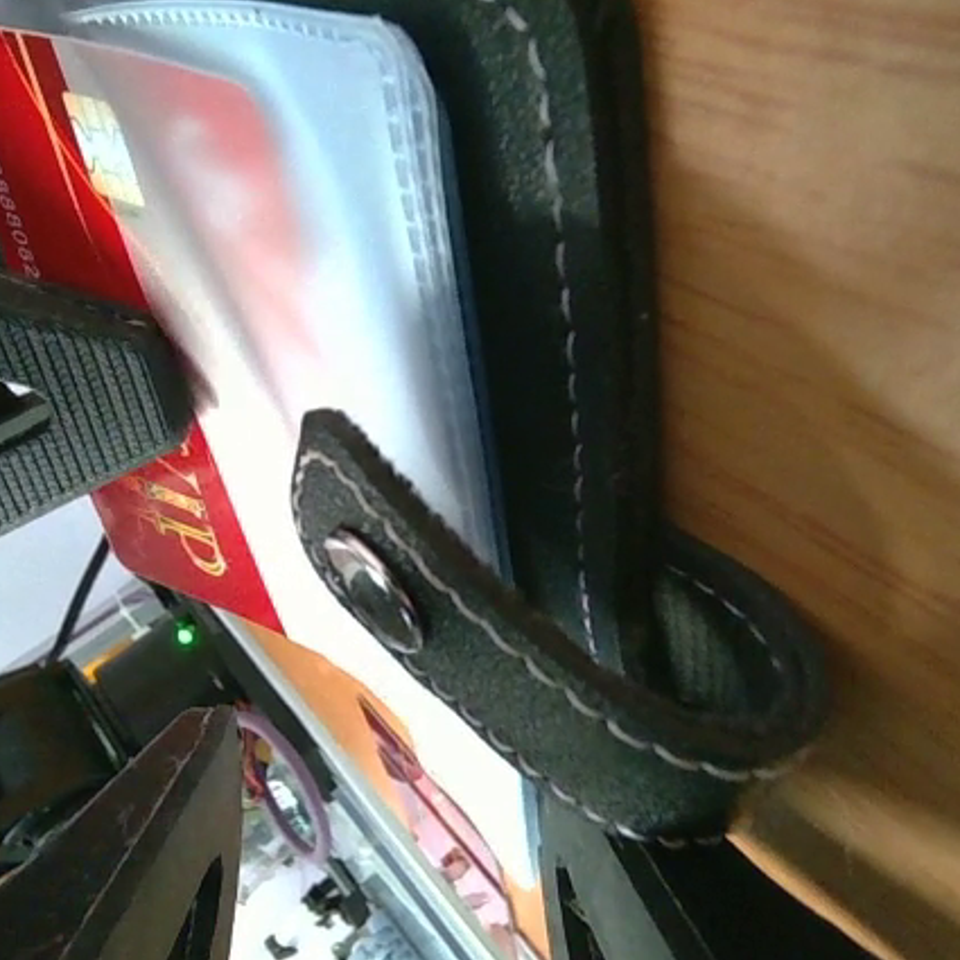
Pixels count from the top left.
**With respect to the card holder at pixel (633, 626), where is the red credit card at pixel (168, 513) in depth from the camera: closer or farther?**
farther

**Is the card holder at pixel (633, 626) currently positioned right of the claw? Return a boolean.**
true

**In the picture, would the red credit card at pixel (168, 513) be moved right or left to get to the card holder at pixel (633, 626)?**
right

